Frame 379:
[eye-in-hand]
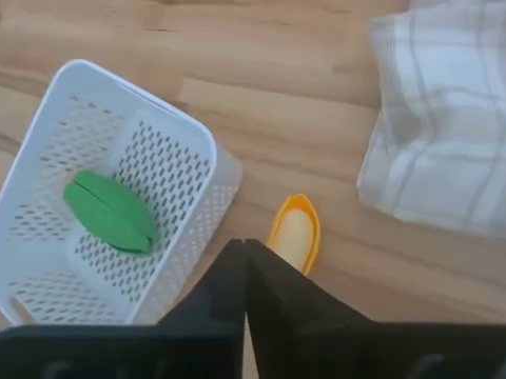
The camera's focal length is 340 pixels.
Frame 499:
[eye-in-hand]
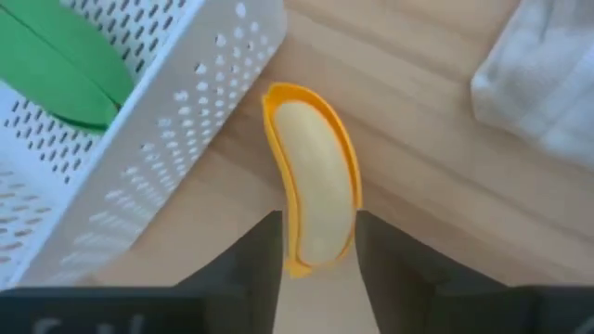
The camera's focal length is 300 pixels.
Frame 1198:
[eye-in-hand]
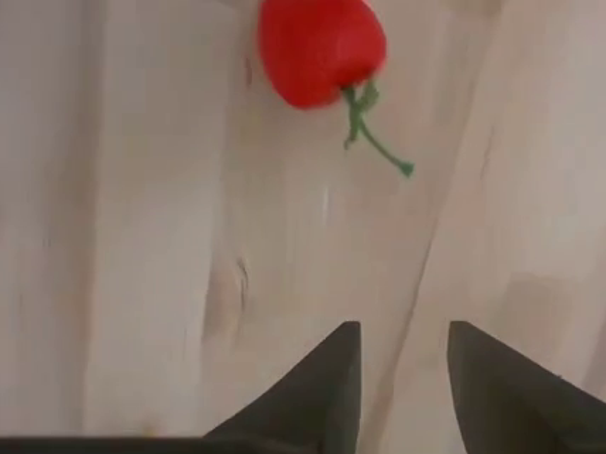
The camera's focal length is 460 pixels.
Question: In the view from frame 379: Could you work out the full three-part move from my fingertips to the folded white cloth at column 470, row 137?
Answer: right 12.6 cm, up 2.0 cm and forward 8.4 cm

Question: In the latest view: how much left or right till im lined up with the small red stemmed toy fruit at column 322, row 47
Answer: left 2.5 cm

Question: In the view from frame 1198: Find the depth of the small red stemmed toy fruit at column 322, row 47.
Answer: approx. 14.0 cm

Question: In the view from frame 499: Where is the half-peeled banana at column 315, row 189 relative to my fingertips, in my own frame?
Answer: left 0.2 cm, up 0.1 cm and forward 2.4 cm

